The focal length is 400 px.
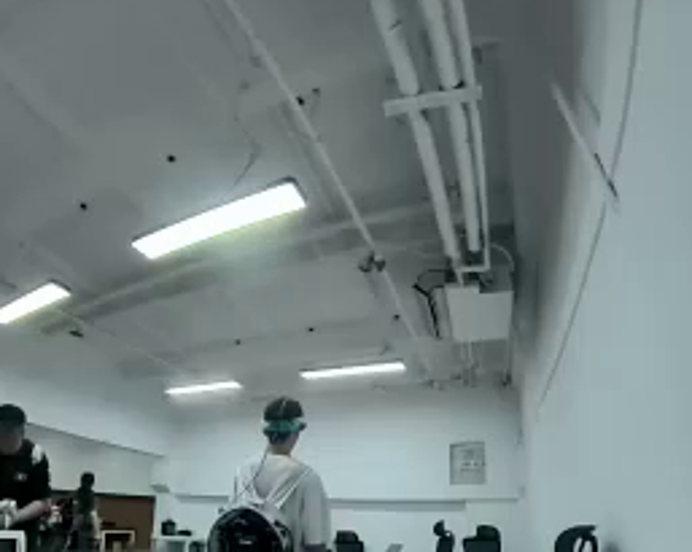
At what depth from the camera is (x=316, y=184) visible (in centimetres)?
335.1

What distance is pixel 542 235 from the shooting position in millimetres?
2678

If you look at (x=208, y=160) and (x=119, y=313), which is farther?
(x=119, y=313)

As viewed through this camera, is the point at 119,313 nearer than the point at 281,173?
No

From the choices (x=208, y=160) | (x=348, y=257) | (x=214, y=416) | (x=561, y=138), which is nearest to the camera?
(x=561, y=138)

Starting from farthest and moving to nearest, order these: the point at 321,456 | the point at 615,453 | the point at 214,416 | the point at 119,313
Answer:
the point at 214,416, the point at 321,456, the point at 119,313, the point at 615,453

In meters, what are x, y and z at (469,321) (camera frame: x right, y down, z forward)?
(1.083, 0.362, 3.556)

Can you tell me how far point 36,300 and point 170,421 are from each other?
12.607 feet

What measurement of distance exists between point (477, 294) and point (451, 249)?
74.8 centimetres

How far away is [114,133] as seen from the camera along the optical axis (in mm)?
2909

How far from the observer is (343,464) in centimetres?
532.1

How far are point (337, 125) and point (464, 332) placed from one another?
2.06m

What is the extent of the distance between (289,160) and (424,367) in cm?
323.9

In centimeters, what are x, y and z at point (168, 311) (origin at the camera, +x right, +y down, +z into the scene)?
(-211.4, 33.3, 468.4)

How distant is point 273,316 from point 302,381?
1.58 meters

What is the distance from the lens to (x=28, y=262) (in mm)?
3931

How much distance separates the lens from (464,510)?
14.978 feet

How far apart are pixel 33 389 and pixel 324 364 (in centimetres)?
398.6

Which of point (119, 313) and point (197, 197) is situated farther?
point (119, 313)

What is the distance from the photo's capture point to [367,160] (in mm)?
3160

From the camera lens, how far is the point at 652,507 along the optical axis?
0.90 m

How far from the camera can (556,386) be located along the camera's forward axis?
2494 mm

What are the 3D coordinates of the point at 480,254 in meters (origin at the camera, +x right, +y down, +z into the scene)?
(0.891, -0.169, 2.778)
